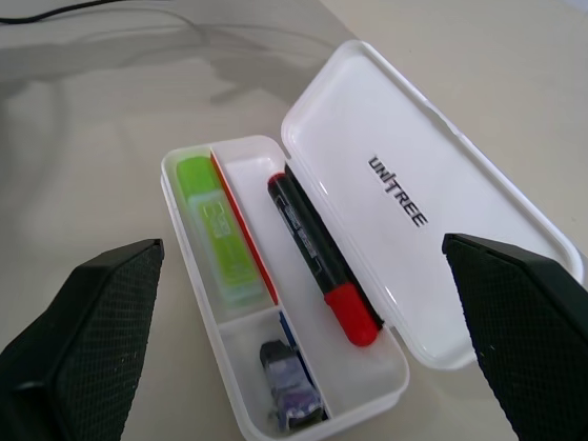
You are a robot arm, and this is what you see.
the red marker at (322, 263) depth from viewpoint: 24 centimeters.
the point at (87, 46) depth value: 37 centimeters.
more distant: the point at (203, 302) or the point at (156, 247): The point at (203, 302).
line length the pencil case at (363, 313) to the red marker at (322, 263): 4 centimeters.
